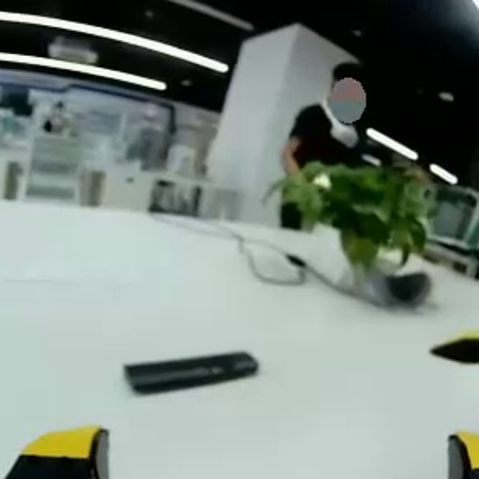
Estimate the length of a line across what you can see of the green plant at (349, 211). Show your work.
Real span: about 20.6 cm
Edge pixels: (347, 256), (352, 168)
Span in the image = sqrt((352 - 347)^2 + (256 - 168)^2) = 88 px
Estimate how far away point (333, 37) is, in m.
3.290
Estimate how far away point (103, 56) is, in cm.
363.2
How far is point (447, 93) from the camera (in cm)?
363.0
